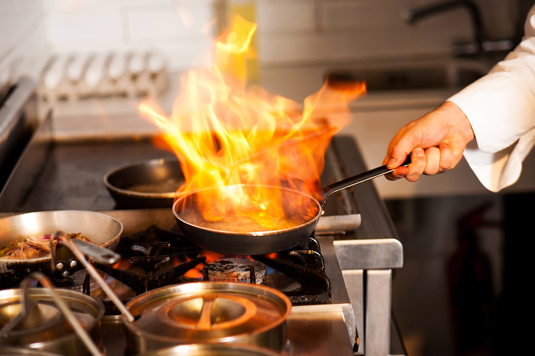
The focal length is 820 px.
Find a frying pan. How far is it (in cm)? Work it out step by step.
Pixel: (259, 238)
Endpoints: (184, 233), (409, 163)
Span in pixels = sqrt((409 - 184)^2 + (233 - 163)^2) = 236 px
Physical span ≈ 38.9 cm
Depth = focal length * physical span / span in pixels = 820 * 38.9 / 236 = 135.2 cm
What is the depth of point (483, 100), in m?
1.680
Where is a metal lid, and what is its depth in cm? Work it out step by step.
Pixel: (208, 312)
Endpoints: (127, 324), (290, 308)
Span in pixels = sqrt((290 - 127)^2 + (324 - 308)^2) = 164 px
Physical span ≈ 23.0 cm
Depth = focal length * physical span / span in pixels = 820 * 23.0 / 164 = 115.0 cm
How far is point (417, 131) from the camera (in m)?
1.636
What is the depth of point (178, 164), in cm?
183.3
